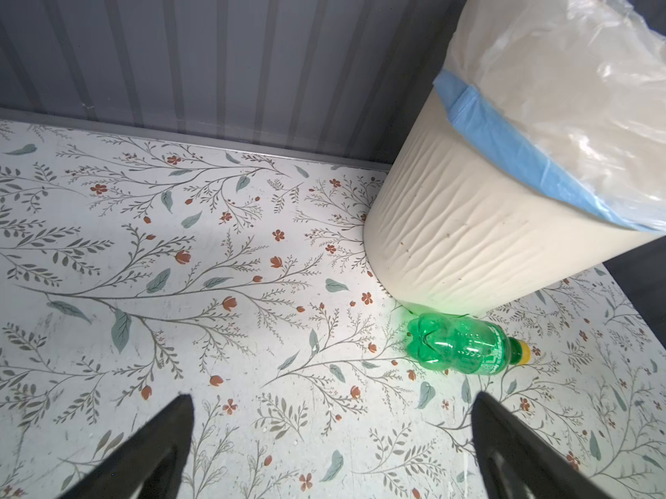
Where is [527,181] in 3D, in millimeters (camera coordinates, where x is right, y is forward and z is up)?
(139, 202, 46)

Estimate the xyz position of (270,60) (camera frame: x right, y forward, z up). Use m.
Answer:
(-0.085, 0.381, 0.241)

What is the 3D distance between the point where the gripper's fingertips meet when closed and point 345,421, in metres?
0.225

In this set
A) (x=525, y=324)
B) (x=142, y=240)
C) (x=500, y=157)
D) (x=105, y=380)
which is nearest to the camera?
(x=500, y=157)

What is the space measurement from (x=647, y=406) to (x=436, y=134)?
0.545 m

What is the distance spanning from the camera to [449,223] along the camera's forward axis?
269 mm

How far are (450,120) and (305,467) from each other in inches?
12.23

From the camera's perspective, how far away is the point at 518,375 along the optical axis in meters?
0.390

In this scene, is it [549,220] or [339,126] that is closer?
[549,220]

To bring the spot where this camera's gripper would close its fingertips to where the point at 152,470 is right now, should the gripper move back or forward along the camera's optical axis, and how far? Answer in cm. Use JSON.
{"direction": "back", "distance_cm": 2.0}

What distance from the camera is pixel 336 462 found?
0.877 feet

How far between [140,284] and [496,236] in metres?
0.348

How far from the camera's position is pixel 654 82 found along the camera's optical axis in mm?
142

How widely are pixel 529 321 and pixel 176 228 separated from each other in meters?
0.531

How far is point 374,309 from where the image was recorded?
368mm

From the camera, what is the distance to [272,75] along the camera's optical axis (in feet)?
1.306

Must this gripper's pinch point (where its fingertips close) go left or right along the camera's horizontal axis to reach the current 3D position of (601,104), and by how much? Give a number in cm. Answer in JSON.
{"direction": "right", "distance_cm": 14.9}

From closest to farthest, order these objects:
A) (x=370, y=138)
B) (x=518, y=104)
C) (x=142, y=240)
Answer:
1. (x=518, y=104)
2. (x=142, y=240)
3. (x=370, y=138)

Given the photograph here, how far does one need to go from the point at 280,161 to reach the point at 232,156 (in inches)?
2.85

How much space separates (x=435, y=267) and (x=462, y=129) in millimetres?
137

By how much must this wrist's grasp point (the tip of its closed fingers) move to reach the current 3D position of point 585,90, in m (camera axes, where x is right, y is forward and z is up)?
(0.142, 0.063, 0.134)

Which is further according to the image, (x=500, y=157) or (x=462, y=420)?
(x=462, y=420)

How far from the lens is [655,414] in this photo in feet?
1.428

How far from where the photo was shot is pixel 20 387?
22.2 cm

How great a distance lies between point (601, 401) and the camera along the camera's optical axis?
0.415m

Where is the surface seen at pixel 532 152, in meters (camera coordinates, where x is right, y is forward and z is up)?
(0.137, 0.193, 0.062)

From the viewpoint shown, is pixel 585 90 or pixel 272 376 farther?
pixel 272 376
